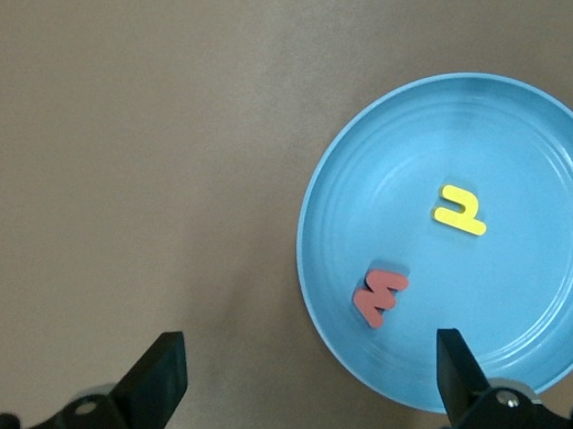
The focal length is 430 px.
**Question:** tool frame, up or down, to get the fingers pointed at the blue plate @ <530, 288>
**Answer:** down

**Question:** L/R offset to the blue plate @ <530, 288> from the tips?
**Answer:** right: 13.1 centimeters

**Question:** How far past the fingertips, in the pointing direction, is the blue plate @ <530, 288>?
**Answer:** about 10.0 centimeters

